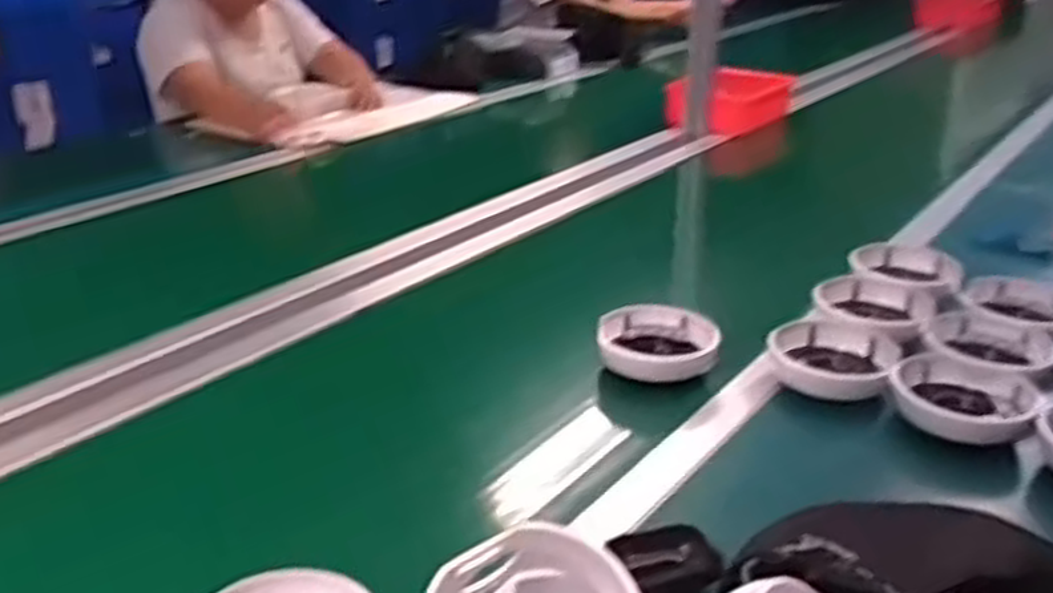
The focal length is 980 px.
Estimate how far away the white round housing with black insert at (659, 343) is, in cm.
95.9
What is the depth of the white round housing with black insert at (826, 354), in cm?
93.8
